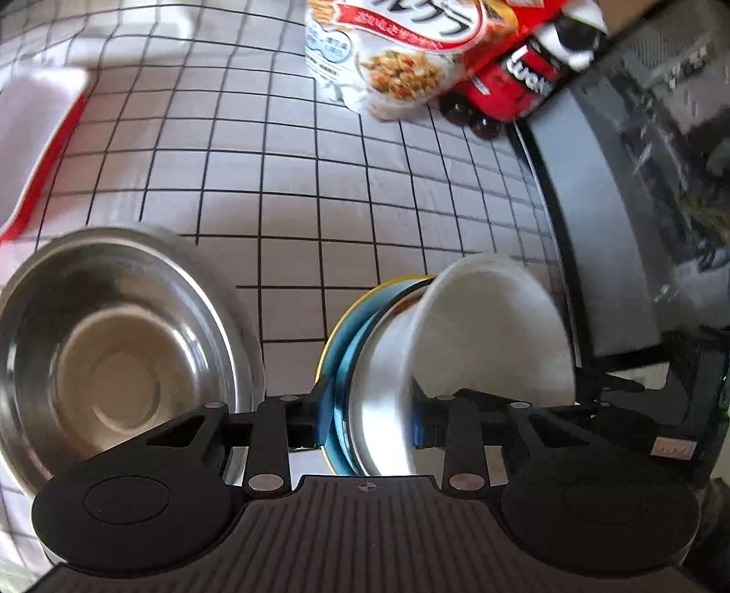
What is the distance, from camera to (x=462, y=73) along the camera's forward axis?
27.7 centimetres

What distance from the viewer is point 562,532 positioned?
0.139ft

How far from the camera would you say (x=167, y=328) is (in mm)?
198

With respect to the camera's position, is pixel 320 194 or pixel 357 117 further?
pixel 357 117

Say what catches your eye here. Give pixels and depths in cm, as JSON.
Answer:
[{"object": "white bowl", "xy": [492, 329], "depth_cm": 17.8}, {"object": "steel bowl", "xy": [119, 356], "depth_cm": 18.3}]

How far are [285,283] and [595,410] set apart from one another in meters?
0.22

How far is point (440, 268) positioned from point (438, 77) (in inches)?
7.39

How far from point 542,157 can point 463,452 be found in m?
0.43

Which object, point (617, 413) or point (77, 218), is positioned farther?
point (77, 218)

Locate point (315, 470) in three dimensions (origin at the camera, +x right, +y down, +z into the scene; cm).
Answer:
(-3.5, 11.9, 22.1)

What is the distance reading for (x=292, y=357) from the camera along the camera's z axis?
0.24m

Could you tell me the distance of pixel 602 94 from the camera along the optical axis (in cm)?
27.7

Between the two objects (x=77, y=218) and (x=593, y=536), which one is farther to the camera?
(x=77, y=218)

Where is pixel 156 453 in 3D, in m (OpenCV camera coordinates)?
(-0.048, 0.034, 0.062)

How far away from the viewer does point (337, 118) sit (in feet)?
1.00

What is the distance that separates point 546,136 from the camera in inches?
14.43

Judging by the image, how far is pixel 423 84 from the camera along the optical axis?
280 millimetres

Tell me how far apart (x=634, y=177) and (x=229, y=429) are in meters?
0.40
